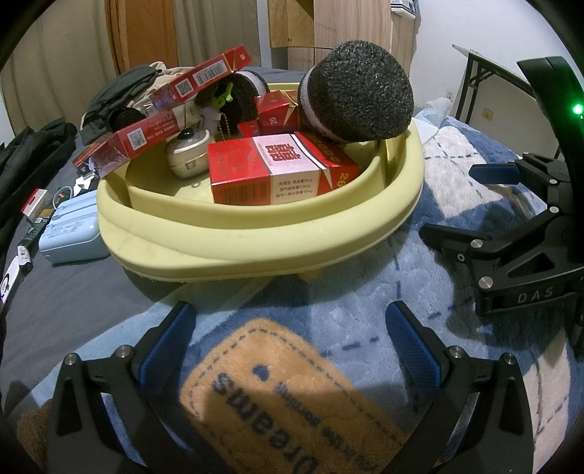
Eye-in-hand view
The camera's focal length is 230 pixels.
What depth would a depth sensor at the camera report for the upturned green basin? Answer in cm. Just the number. Not in this picture
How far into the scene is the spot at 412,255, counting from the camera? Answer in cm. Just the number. 12.1
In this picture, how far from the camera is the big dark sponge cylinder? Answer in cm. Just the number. 9.7
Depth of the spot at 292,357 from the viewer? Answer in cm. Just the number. 8.9
